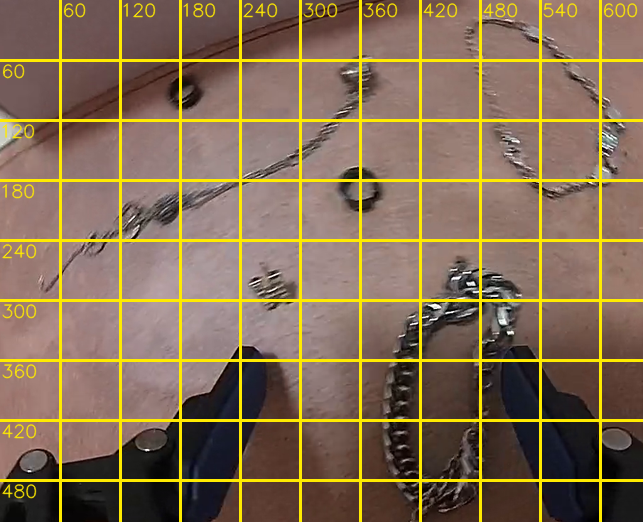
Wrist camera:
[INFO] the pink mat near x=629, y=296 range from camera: 0.120 m
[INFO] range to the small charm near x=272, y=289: 0.134 m
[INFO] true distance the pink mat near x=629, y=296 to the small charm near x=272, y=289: 0.119 m
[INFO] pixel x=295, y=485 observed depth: 0.121 m
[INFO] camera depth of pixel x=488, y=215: 0.131 m
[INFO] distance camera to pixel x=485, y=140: 0.136 m
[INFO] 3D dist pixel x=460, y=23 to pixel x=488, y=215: 0.082 m
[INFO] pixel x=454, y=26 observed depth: 0.148 m
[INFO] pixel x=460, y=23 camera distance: 0.148 m
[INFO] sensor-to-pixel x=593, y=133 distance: 0.132 m
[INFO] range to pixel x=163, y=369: 0.132 m
